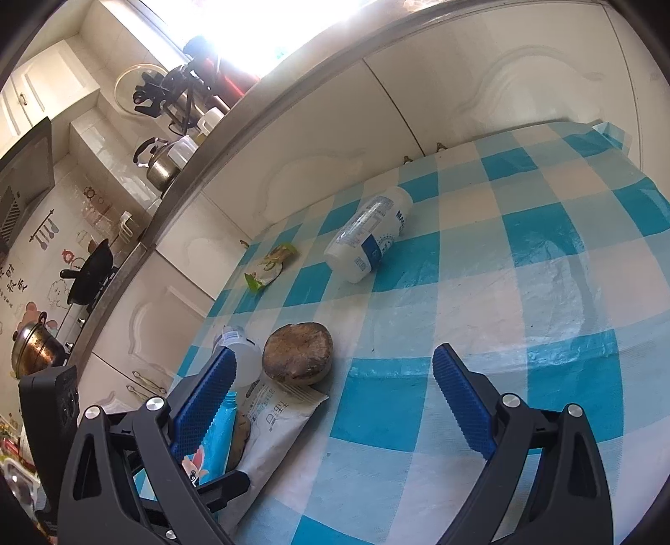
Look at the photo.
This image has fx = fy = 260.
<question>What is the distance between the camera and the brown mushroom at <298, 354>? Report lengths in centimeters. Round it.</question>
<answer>17 centimeters.</answer>
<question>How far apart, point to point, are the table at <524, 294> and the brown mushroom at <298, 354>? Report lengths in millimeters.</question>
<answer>151 millimeters.</answer>
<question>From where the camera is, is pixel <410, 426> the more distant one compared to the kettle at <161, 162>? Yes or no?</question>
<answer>No.</answer>
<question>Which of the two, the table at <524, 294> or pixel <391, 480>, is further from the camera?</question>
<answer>The table at <524, 294>.</answer>
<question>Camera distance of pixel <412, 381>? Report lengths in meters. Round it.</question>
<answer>0.14 meters.</answer>
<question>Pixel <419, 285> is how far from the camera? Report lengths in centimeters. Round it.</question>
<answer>18 centimeters.</answer>
